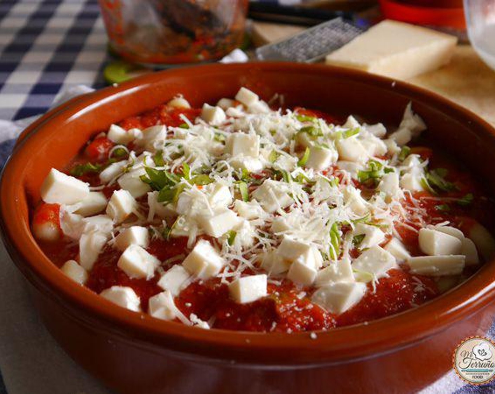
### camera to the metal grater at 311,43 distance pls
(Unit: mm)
Maybe 740 millimetres.

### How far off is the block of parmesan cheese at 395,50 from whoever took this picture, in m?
0.707 metres, roughly.

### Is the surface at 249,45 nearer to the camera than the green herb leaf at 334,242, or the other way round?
It looks like the green herb leaf at 334,242 is nearer.

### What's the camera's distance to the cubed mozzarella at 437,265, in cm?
The depth is 48.2 centimetres.

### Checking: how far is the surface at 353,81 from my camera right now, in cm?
Roughly 60.7 centimetres from the viewpoint.

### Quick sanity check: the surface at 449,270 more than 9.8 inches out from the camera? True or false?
true

